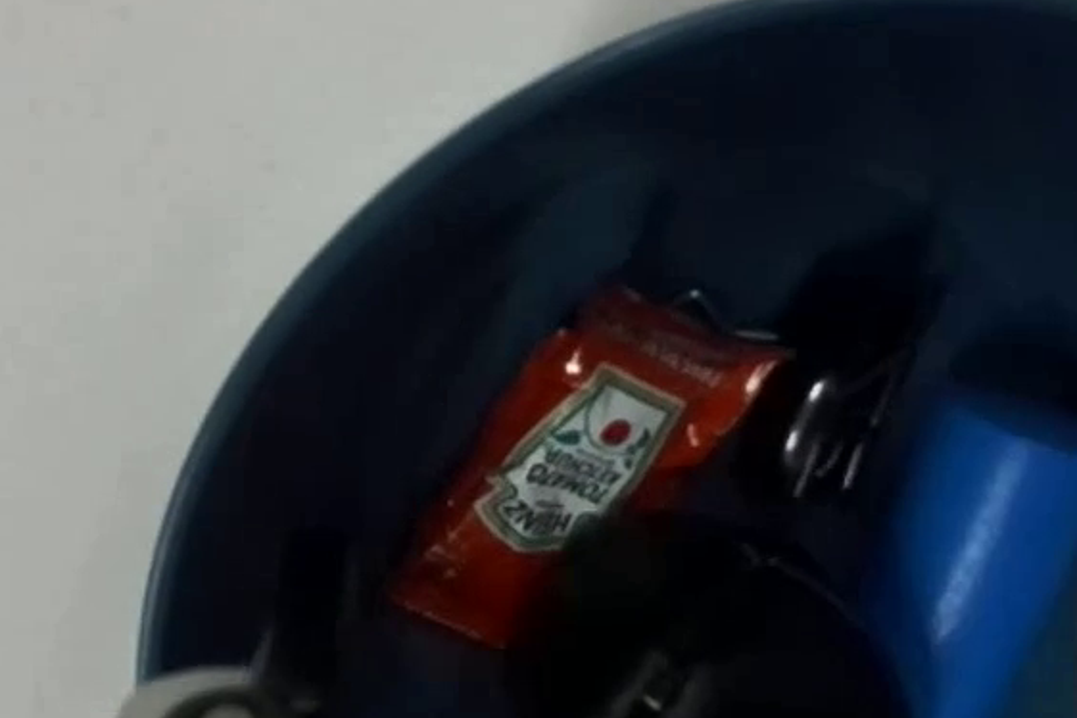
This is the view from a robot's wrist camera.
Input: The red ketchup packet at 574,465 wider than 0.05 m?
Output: no
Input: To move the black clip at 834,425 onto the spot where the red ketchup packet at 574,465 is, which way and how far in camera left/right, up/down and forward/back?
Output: 0.039 m left; 0.006 m down; 0.000 m back
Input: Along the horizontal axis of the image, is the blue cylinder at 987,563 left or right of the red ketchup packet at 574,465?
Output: right
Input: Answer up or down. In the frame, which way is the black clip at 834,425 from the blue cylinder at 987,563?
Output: up
